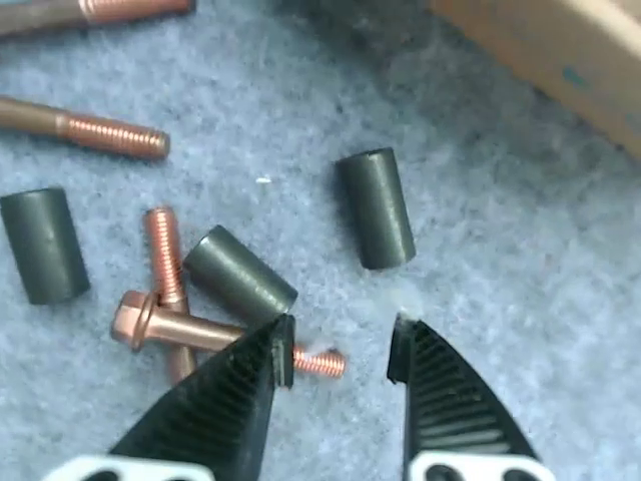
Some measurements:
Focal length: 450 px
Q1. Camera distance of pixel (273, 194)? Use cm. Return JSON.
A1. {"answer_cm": 14.5}

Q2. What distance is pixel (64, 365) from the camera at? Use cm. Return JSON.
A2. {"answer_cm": 16.0}

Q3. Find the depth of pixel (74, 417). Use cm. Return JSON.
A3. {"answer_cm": 16.5}

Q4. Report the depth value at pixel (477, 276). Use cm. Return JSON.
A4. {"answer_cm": 15.1}

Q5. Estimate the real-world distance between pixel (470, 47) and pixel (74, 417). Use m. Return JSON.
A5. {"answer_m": 0.184}

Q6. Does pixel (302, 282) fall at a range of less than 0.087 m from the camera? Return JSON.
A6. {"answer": false}

